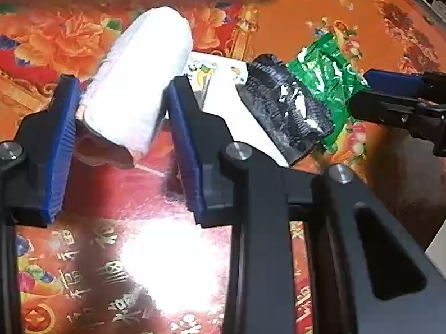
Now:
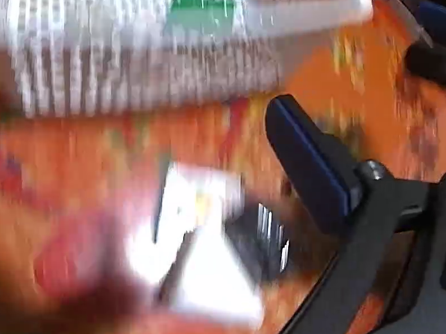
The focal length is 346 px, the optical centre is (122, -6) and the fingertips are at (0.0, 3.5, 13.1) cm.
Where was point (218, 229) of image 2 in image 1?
[231, 91]
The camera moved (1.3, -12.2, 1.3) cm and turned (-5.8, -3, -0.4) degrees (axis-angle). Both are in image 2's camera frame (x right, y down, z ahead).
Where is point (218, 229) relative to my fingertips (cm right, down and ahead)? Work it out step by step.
In image 1: (231, 91)
Lens distortion: too large to triangulate
Estimated depth ≈ 18.6 cm
Right of the camera ≈ 6.4 cm
Down from the camera ≈ 15.8 cm
From the fingertips = (right, down, depth) − fingertips = (6.4, 15.8, 18.6) − (0.0, 3.5, 13.1) = (6.4, 12.3, 5.5) cm
Would the fingertips close on that exact spot? no
